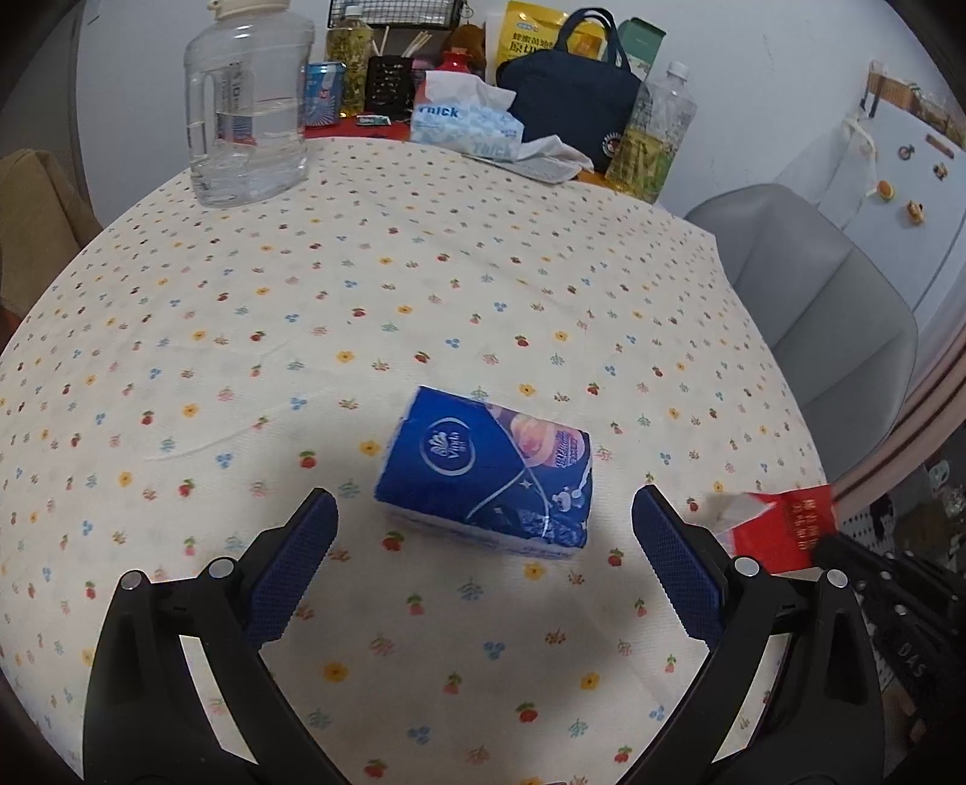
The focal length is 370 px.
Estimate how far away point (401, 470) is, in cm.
12.3
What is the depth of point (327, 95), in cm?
40.1
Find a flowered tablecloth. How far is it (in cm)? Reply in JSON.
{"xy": [423, 290], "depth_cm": 21.3}
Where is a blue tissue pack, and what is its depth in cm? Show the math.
Pixel: (486, 477)
Edge pixels: (391, 446), (590, 503)
Apparent size = √((590 - 391)² + (503 - 446)²) = 207 px
Physical size ≈ 7.3 cm
Depth = focal length · physical size / apparent size = 370 · 7.3 / 207 = 13.0 cm
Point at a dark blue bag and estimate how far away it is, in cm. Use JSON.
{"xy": [574, 91], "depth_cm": 40.7}
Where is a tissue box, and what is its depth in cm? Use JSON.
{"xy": [465, 118], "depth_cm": 37.1}
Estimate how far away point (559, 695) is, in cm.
9.6
